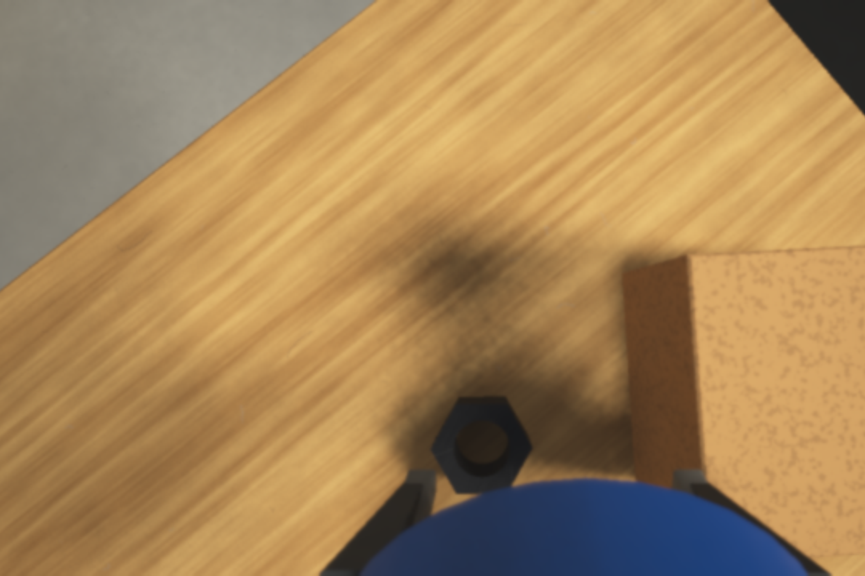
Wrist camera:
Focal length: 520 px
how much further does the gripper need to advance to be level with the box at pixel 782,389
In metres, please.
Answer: about 0.008 metres
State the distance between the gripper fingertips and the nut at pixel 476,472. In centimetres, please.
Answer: about 6.1 centimetres
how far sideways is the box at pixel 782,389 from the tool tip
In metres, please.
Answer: 0.060 metres right
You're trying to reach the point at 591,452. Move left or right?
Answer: right
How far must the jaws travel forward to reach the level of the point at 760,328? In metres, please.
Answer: about 0.014 metres
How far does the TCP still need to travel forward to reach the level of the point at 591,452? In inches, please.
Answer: about 2.4 inches
